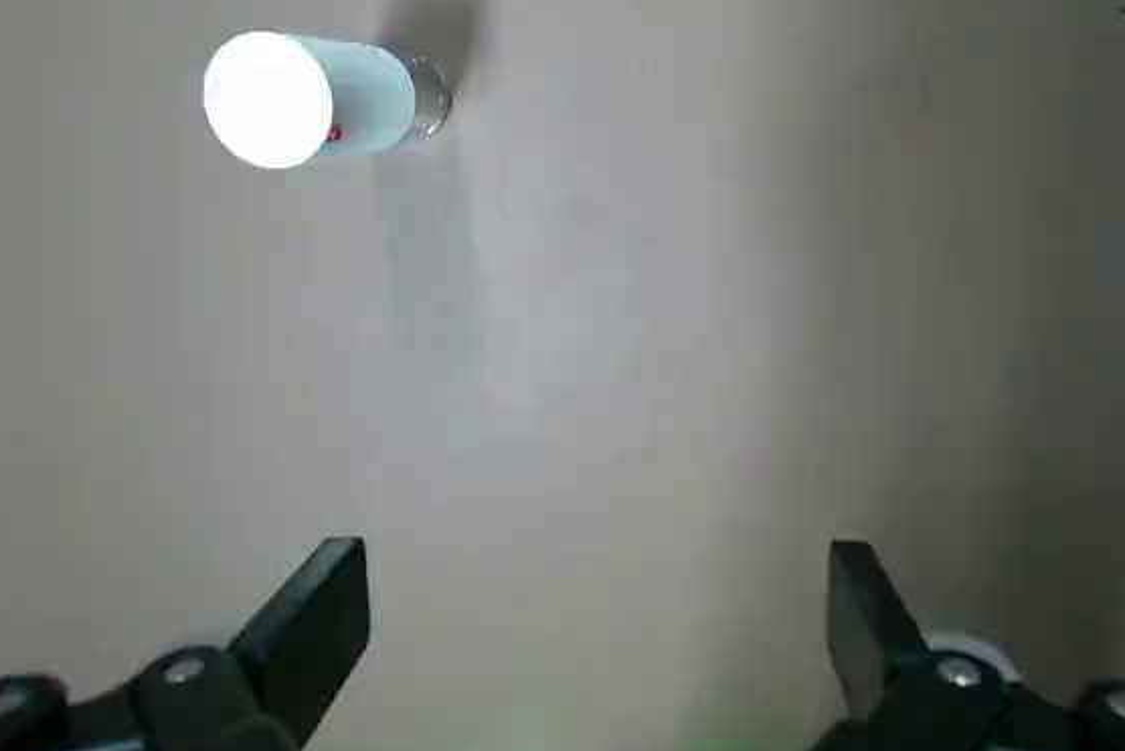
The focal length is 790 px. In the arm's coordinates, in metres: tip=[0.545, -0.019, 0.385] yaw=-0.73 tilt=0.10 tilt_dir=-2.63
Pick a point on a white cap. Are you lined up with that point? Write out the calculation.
White cap: at (270, 108)
Where the gripper would land: (661, 244)
Gap right in the image ≈ -0.168 m
Gap up in the image ≈ 0.090 m
Image right, in the arm's axes = (cos(yaw), sin(yaw)) = (cos(-0.73), sin(-0.73)) = (0.745, -0.667)
Image up, in the arm's axes = (-sin(yaw), cos(yaw)) = (0.667, 0.745)
Move = gap right × image right + gap up × image up = -0.168 × (0.745, -0.667) + 0.090 × (0.667, 0.745) = (-0.065, 0.179) m
Goal = tip + move = (0.545, -0.019) + (-0.065, 0.179) = (0.480, 0.160) m
Distance to move = √((-0.065)² + 0.179²) = 0.190 m
Lined up (within 0.02 m)? 0.190 ≥ 0.02, so no
